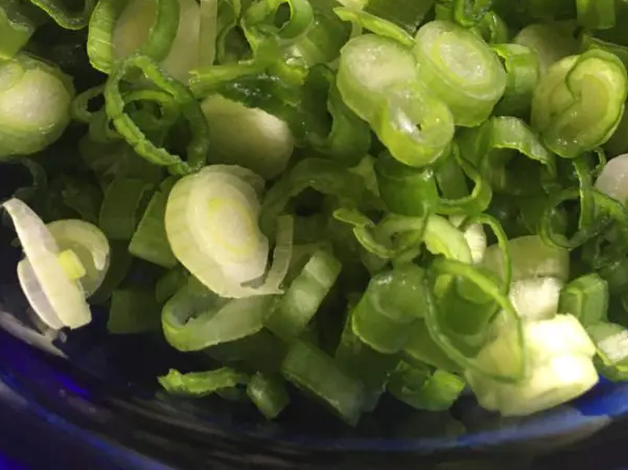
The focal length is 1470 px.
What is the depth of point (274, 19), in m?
0.155
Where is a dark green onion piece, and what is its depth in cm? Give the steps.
Pixel: (167, 100)
Endpoints: (115, 66), (201, 166)
Size in pixels = √((201 − 115)² + (166 − 66)²) = 132 px
Actual size ≈ 1.4 cm
Distance = focal length × actual size / size in pixels = 1470 × 1.4 / 132 = 15.6 cm
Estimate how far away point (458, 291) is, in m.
0.145
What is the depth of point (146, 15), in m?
0.162
